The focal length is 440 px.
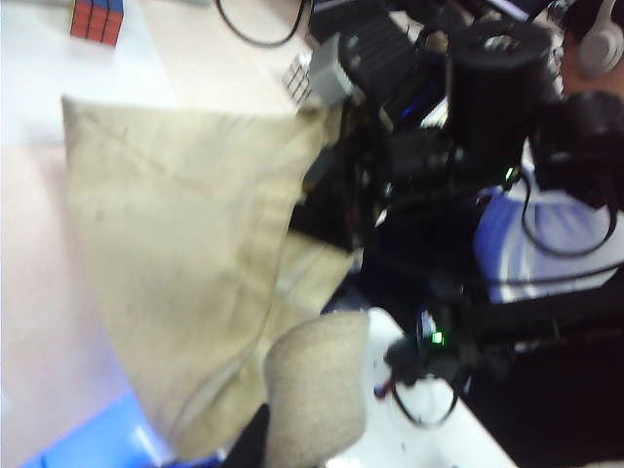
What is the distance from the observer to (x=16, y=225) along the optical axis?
0.453 m

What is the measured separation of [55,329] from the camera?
42.9cm

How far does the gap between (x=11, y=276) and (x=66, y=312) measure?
61 mm

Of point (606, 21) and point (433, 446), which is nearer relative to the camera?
point (433, 446)

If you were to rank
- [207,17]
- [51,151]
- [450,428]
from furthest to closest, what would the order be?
[207,17], [450,428], [51,151]

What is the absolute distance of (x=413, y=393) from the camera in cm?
62.1

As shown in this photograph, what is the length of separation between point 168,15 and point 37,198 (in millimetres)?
407

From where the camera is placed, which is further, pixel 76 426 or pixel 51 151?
pixel 51 151

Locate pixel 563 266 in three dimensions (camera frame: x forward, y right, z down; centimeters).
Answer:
(97.0, 52.9, 6.9)

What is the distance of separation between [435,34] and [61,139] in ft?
1.690

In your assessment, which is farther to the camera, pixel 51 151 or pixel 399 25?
pixel 399 25

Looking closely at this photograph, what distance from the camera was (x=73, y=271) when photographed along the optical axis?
46.3 centimetres

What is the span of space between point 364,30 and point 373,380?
2.601ft

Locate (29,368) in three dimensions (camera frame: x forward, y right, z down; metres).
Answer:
(0.404, -0.264, 0.121)

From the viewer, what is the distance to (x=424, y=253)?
108.4 centimetres

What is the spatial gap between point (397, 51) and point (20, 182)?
34.46 inches

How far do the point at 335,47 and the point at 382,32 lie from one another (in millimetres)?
895

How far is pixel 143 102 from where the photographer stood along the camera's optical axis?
613 mm

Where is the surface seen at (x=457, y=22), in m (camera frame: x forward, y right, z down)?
(1.417, 0.437, -0.676)

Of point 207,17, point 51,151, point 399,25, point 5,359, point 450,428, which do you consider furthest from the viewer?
point 399,25

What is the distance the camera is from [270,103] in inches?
29.82

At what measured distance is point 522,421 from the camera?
959mm

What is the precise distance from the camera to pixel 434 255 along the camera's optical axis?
1.097 metres
